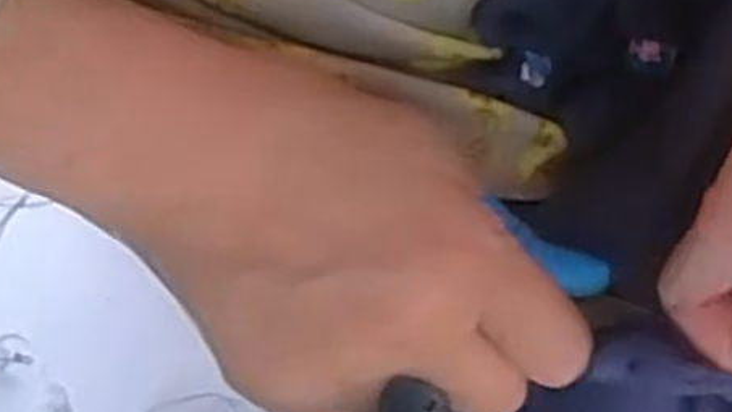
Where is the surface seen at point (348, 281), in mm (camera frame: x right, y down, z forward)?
(-4, 19, 278)

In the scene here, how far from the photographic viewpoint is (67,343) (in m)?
0.84

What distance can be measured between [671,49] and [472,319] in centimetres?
12.9

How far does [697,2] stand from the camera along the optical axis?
0.35 meters

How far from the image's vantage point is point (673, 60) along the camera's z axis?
357mm

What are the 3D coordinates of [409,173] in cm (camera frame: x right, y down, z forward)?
(1.1, -0.8, 28.5)

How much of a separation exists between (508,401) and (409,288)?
49 mm

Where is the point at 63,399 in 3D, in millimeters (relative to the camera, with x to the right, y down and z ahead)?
(-223, 144, 841)

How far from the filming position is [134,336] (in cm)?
84.0

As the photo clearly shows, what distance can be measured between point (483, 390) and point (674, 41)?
0.13 metres

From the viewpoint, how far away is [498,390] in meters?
0.30

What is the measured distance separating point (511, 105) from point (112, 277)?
21.90 inches

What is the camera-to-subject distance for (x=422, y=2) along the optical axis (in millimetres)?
336

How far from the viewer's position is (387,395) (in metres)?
0.29

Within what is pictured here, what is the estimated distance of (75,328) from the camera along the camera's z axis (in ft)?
2.77

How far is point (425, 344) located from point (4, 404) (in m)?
0.64

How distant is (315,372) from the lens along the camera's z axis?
0.925 ft

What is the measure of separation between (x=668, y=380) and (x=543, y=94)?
108mm
